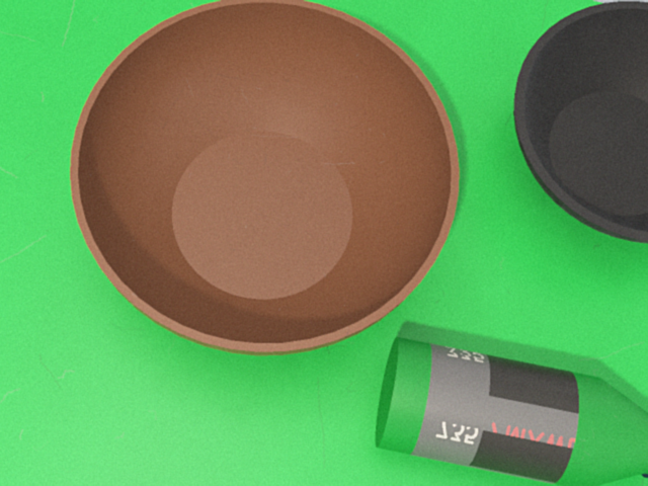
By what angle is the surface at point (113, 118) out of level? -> 69 deg
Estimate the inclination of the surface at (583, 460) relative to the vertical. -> 49 deg
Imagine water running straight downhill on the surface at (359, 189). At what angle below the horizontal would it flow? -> 39 deg
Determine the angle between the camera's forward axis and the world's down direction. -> 20 deg
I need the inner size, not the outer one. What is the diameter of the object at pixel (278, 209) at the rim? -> 0.168m
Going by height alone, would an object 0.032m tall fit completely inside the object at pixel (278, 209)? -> Yep
